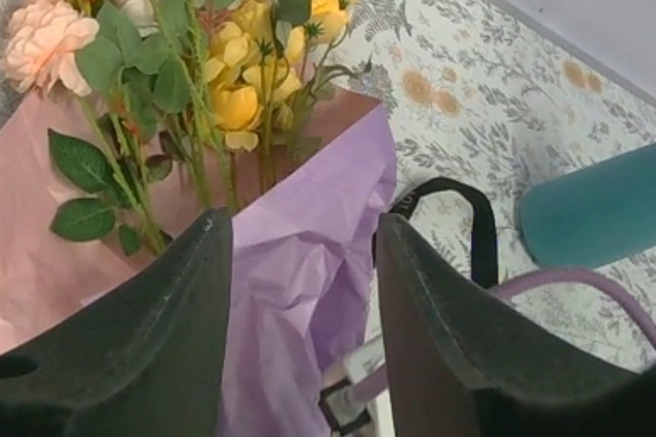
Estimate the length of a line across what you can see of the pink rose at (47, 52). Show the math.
Actual size ≈ 5.8 cm
Edge pixels: (43, 91), (53, 2)
Size in pixels = sqrt((53 - 43)^2 + (91 - 2)^2) = 90 px
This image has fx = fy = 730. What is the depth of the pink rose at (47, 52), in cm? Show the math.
Depth = focal length * actual size / size in pixels = 730 * 5.8 / 90 = 47.0 cm
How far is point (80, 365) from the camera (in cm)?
7.3
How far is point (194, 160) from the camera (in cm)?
51.7
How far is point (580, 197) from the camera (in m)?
0.681
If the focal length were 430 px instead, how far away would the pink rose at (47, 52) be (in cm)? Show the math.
Depth = focal length * actual size / size in pixels = 430 * 5.8 / 90 = 27.7 cm
